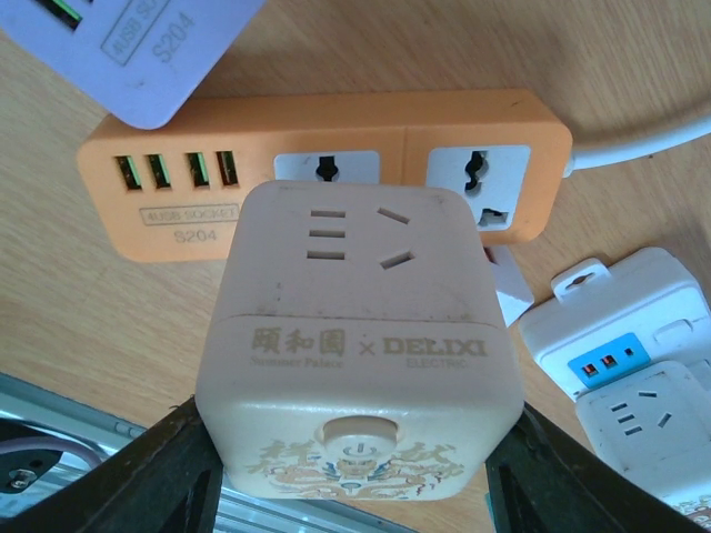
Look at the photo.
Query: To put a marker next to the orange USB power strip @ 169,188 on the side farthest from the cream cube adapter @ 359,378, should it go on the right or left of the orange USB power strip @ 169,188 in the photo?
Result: Left
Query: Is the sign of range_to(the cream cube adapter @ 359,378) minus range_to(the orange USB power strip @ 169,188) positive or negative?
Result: Negative
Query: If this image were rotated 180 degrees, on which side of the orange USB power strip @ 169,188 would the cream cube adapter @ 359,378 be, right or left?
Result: Left
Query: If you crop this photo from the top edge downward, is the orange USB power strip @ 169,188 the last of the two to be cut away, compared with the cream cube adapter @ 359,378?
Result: No
